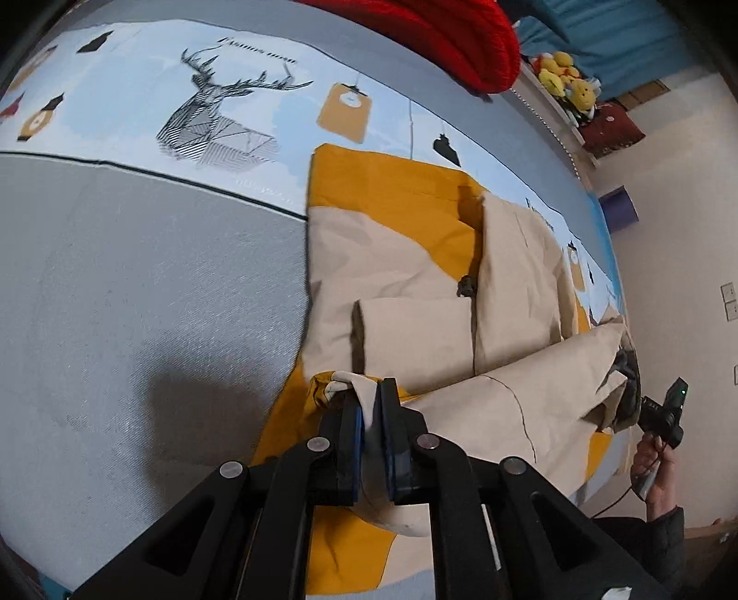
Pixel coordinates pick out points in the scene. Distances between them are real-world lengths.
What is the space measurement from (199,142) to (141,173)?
5.8 centimetres

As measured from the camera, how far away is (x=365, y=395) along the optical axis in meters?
0.107

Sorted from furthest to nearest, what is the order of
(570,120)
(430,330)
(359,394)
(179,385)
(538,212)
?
(570,120) > (538,212) > (430,330) > (179,385) > (359,394)

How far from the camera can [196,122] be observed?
0.179m

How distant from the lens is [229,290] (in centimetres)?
17.7

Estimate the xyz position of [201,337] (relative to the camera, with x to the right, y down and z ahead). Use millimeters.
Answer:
(-107, 16, 161)

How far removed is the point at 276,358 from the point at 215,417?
0.193ft

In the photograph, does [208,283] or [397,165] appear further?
[397,165]

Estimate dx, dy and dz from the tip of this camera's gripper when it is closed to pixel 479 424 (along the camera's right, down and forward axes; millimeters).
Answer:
(66, 31, 19)

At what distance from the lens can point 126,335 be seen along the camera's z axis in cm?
13.2

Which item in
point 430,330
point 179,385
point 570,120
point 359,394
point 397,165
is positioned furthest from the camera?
point 570,120

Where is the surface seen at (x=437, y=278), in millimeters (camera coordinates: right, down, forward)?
(63, -31, 248)

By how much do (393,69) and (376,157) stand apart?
0.957 ft

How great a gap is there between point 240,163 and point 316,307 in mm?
142

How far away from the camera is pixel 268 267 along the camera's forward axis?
0.196 metres

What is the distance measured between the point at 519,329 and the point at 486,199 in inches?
5.90

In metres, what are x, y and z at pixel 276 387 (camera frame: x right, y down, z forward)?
(-0.062, 0.050, 0.181)

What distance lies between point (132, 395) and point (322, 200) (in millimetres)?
206

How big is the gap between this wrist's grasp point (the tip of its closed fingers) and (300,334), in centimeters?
8.5

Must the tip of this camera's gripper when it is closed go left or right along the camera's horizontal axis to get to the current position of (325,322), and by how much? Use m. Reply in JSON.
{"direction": "left", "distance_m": 0.029}

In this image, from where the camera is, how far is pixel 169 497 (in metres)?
0.121

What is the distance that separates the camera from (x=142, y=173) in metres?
0.150

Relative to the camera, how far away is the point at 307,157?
0.234 m

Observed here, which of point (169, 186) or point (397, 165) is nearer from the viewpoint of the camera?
point (169, 186)

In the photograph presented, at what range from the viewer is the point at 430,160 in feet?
1.082

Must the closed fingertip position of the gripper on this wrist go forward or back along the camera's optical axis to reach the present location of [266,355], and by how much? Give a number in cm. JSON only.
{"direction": "forward", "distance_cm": 5.1}

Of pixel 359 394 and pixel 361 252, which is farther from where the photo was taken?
pixel 361 252
